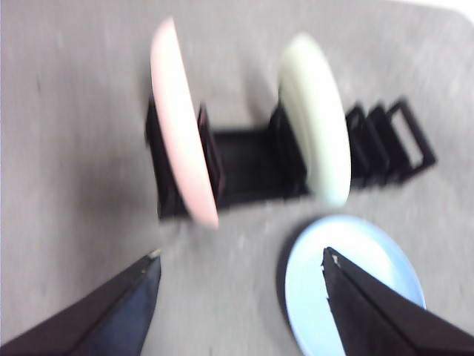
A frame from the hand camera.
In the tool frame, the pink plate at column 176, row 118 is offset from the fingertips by 2.1 in left, 0.9 in up and 6.2 in forward.
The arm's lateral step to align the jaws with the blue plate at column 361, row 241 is 6.7 in right.
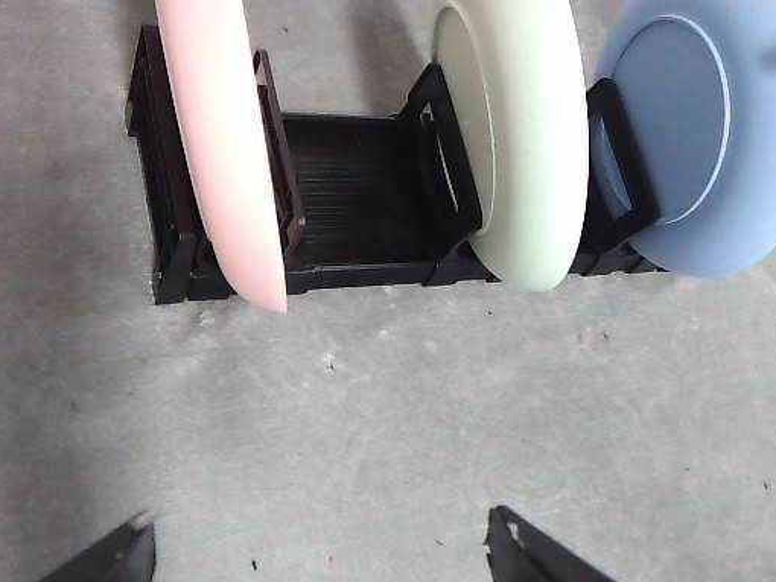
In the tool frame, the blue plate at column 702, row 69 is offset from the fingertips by 8.1 in right, 3.6 in up and 12.0 in forward.
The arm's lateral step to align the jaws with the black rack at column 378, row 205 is 1.4 in right.
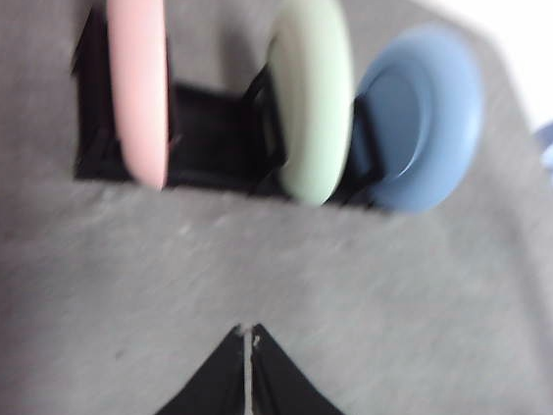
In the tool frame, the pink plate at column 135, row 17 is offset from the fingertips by 2.5 in left, 3.8 in up and 6.7 in forward.
